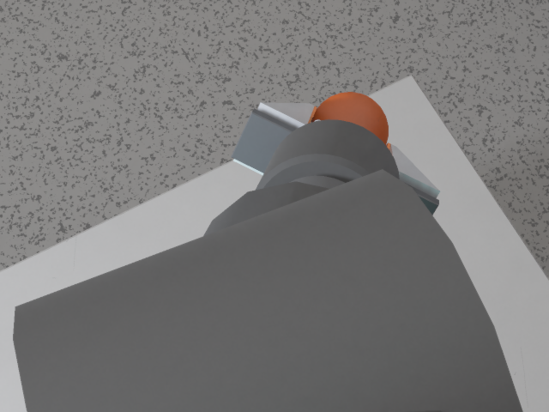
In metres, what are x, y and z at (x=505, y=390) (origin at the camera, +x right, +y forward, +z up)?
(0.054, 0.216, -0.043)

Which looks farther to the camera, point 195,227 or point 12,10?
point 12,10

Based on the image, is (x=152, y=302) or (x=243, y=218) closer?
(x=152, y=302)

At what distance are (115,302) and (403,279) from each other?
0.070 meters

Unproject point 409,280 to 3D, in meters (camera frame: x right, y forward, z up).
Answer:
(0.032, 0.219, -0.018)

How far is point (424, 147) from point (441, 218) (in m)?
0.064

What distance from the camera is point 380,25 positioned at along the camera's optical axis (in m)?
1.535

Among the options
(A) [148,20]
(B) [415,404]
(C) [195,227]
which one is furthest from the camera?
(A) [148,20]

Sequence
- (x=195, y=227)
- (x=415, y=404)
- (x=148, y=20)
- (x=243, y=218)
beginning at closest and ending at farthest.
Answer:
(x=415, y=404) < (x=243, y=218) < (x=195, y=227) < (x=148, y=20)

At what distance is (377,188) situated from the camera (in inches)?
9.63

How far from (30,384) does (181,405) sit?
36 millimetres

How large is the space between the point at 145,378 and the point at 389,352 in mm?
56

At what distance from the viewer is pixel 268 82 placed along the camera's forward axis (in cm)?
149.4

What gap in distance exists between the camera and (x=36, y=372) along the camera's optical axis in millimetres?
214

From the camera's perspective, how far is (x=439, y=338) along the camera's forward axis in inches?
8.40

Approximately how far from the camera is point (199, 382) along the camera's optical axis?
8.25 inches

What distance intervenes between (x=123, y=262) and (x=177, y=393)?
20.54 inches

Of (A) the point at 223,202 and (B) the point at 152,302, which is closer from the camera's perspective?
(B) the point at 152,302

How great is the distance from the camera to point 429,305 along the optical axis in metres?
0.216

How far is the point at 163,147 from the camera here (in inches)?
57.11

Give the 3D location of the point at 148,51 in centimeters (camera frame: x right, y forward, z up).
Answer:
(-20.6, 151.6, 25.4)

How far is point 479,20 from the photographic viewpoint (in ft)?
5.050

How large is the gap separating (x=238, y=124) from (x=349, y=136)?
43.22 inches
